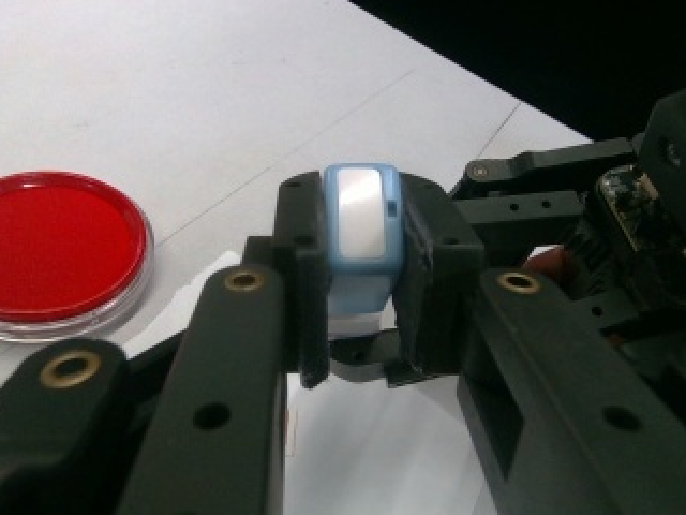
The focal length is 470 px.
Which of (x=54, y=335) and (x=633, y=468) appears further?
(x=54, y=335)

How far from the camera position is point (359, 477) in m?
0.176

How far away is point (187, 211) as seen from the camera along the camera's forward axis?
0.758ft

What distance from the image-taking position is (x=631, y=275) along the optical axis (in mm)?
138

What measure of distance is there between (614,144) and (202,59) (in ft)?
0.898

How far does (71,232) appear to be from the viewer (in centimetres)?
18.5

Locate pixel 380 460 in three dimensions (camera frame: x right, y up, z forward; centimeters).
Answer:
(1.5, -8.0, 18.4)

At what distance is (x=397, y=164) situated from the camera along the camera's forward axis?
32.0 centimetres

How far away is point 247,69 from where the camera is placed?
13.18 inches

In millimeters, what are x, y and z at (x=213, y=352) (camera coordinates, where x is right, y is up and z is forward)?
(-18, -13, 62)

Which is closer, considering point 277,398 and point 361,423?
point 277,398

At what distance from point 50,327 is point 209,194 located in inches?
4.22

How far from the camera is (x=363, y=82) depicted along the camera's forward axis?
0.377 metres

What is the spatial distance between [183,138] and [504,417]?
0.793 ft

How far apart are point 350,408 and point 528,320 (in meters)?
0.136

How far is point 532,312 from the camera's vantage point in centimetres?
7.2

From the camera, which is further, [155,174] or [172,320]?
[155,174]

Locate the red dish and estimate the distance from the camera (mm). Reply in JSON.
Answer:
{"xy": [39, 249], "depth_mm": 176}
